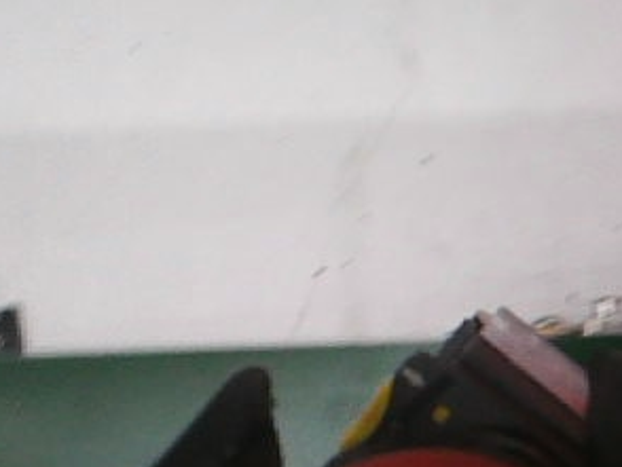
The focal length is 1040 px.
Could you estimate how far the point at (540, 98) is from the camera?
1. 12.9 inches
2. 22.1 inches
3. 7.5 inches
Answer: 1. 12.9 inches
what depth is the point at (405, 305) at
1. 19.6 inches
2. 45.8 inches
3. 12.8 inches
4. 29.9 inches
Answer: 3. 12.8 inches
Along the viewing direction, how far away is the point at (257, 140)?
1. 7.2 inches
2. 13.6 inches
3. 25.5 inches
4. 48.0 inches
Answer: 2. 13.6 inches
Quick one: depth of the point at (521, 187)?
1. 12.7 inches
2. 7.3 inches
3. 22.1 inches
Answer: 1. 12.7 inches
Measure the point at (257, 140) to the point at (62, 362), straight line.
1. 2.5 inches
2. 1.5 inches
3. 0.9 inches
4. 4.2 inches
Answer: 4. 4.2 inches
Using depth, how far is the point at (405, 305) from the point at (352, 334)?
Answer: 0.7 inches
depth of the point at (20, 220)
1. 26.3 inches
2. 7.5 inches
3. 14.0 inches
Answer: 3. 14.0 inches
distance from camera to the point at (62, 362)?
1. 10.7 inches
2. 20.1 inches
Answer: 1. 10.7 inches
